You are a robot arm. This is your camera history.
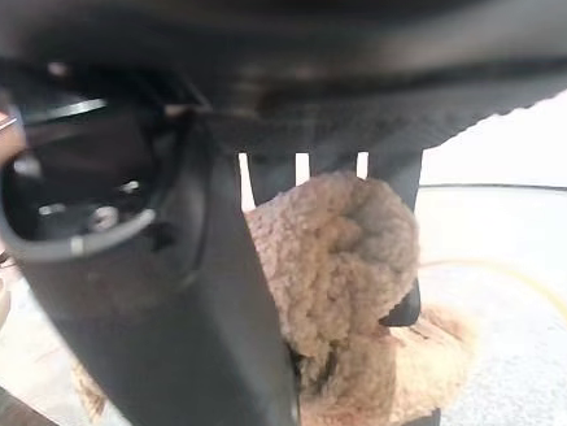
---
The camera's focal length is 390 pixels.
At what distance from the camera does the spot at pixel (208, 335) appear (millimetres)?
61

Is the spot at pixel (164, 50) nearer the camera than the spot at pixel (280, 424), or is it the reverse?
spot at pixel (164, 50)

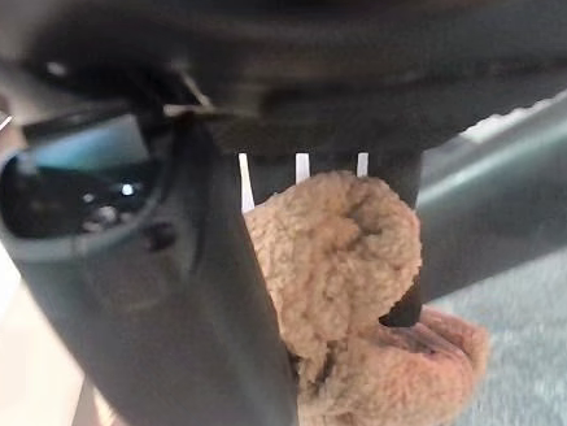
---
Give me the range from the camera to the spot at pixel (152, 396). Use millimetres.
65

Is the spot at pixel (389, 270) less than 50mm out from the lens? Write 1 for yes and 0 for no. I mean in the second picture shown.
0

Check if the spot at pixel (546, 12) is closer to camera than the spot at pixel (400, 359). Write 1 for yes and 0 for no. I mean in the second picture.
1

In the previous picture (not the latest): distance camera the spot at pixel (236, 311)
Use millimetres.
64

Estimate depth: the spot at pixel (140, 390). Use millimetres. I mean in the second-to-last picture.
64

